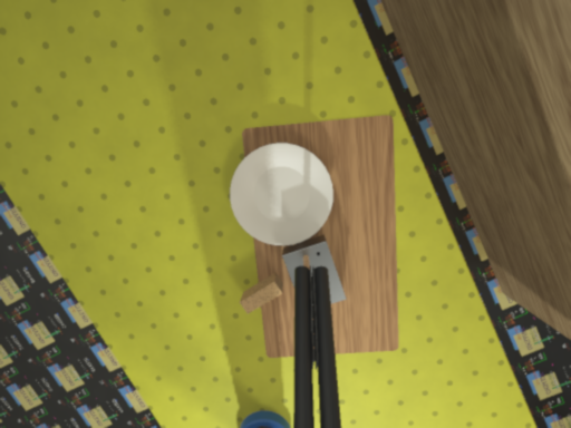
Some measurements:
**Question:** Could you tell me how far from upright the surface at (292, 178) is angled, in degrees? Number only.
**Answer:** 90

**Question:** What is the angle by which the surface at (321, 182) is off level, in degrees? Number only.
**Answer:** 25

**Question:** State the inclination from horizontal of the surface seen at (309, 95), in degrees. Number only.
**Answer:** 0

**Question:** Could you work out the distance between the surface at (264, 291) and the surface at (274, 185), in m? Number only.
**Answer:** 0.154

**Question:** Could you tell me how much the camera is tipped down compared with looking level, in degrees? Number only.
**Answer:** 79

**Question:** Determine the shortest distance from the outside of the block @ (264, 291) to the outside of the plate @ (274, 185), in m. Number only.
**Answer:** 0.049

